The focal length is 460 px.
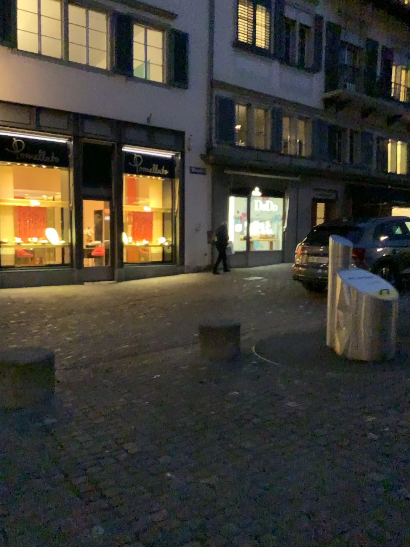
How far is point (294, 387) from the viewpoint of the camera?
406 centimetres

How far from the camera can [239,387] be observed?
163 inches

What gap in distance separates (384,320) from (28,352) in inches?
141

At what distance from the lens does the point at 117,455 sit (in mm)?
2887

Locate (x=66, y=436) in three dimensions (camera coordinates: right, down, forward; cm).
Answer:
(-97, 118, 320)

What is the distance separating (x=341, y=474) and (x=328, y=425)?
0.68 m

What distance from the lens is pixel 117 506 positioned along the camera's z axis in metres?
2.33

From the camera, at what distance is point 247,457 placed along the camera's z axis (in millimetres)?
2793

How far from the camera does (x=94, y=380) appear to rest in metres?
4.41

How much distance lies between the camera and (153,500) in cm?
237

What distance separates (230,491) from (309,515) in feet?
1.41

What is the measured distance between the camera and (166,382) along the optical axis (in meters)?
4.32

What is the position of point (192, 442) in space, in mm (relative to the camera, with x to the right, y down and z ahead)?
(-80, 1164, 3033)

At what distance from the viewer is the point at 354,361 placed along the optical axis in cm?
473

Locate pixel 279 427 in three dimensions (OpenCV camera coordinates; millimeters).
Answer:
(535, 1130, 3221)
